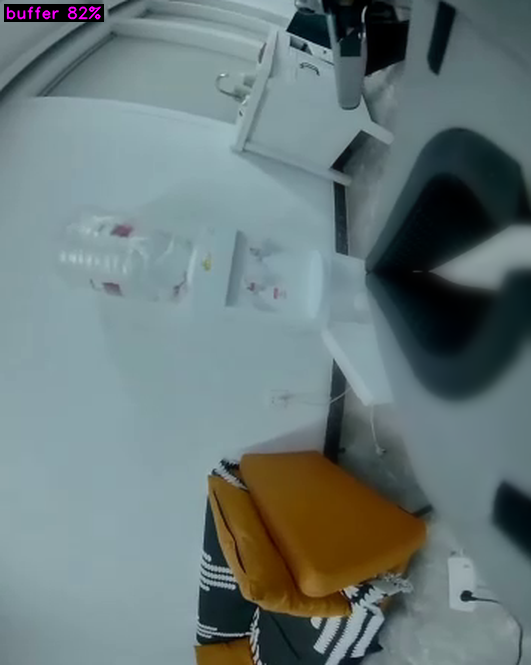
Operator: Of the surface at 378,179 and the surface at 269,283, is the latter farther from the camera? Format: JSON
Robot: {"result": false}
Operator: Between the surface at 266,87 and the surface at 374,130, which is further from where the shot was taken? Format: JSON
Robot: {"result": "surface at 374,130"}
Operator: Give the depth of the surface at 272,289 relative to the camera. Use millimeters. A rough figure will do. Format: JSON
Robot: {"result_mm": 705}
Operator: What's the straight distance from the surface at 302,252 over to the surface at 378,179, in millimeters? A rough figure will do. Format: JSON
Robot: {"result_mm": 800}
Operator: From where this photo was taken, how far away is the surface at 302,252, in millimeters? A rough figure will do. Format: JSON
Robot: {"result_mm": 733}
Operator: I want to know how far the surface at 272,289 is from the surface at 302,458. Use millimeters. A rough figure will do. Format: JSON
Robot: {"result_mm": 815}
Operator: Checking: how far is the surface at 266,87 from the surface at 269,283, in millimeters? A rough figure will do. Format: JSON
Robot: {"result_mm": 935}
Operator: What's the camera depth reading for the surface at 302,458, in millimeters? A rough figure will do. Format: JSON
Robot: {"result_mm": 1034}
